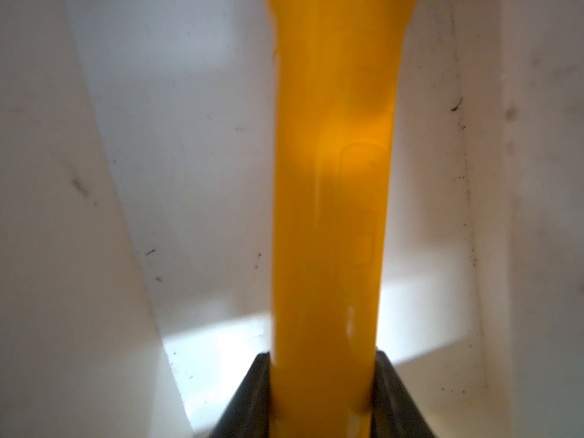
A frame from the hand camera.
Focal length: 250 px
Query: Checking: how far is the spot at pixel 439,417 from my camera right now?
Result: Approximately 0.140 m.
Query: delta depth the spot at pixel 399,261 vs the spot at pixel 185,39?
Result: 0.022 m, approximately.
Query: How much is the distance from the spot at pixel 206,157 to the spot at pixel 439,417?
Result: Close to 0.184 m.
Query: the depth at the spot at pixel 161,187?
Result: 0.117 m.
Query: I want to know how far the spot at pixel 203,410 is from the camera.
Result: Around 0.132 m.
